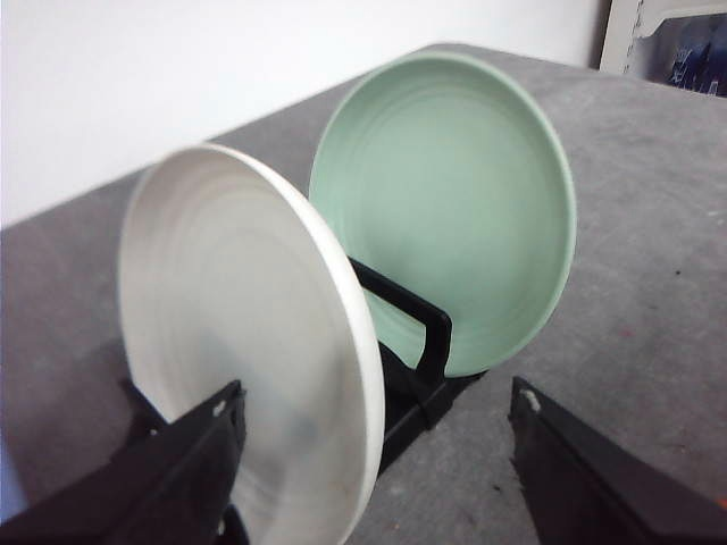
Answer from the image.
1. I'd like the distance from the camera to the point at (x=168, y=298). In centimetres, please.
30.2 cm
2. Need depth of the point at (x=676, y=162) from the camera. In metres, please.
0.561 m
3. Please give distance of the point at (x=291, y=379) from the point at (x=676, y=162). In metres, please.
0.504 m
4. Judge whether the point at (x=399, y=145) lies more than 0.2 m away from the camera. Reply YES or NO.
YES
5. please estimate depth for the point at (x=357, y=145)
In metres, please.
0.377 m
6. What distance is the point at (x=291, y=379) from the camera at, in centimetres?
25.9 cm
